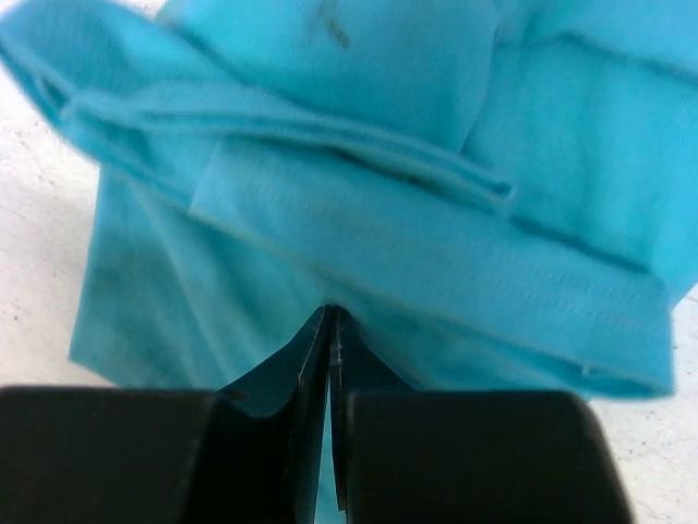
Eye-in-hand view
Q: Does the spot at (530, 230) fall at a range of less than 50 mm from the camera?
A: no
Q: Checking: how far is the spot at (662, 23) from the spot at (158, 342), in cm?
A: 19.7
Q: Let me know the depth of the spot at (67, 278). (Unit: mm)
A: 197
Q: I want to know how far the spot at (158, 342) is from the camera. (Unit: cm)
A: 18.2
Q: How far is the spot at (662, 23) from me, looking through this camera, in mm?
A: 100
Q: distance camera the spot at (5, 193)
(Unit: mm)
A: 186
